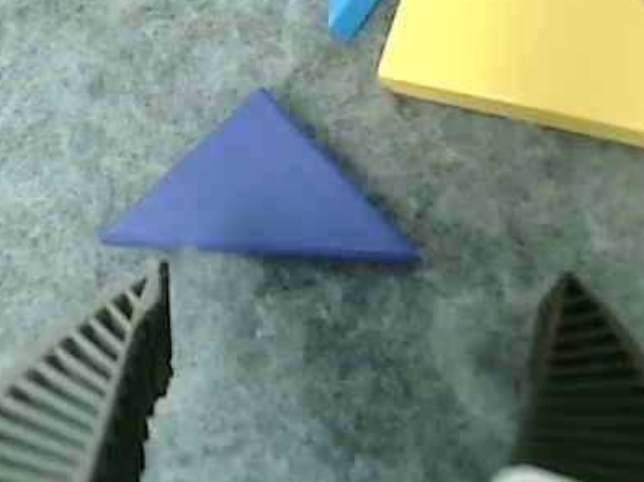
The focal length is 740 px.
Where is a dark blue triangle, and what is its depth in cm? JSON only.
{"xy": [255, 190], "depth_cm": 14.8}
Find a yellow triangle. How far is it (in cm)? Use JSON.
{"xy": [520, 23], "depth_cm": 14.6}
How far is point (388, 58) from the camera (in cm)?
15.2
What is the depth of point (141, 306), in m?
0.112
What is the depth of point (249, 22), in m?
0.171
